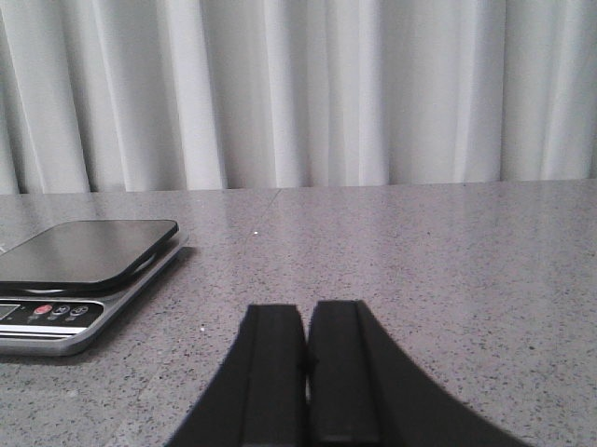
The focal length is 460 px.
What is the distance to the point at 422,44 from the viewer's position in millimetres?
656

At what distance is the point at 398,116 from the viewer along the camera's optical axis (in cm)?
68.8

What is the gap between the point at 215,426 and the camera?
0.066 m

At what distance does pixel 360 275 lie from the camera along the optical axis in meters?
0.413

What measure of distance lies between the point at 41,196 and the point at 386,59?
602mm

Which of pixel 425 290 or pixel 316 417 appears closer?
pixel 316 417

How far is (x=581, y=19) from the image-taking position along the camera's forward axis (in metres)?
0.600

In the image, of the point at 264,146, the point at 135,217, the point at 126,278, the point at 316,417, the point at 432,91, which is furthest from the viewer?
the point at 264,146

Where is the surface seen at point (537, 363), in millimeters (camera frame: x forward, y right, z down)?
(282, 147, 92)

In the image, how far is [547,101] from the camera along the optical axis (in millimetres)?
652

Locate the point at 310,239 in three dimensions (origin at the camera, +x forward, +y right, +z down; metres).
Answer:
(0.505, 0.016, 0.030)

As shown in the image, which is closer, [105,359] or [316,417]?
[316,417]

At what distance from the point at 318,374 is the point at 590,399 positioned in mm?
241

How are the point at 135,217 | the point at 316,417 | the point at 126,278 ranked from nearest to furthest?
the point at 316,417 < the point at 126,278 < the point at 135,217

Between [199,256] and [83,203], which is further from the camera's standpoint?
[83,203]

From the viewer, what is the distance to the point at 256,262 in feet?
1.494

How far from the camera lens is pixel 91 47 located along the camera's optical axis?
2.383 feet

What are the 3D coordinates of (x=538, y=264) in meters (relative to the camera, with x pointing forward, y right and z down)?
(0.413, 0.217, 0.046)

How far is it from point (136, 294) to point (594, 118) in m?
0.639

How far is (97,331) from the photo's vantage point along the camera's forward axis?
32.1 cm

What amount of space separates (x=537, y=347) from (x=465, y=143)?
43.3cm

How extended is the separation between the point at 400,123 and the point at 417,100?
0.040 metres
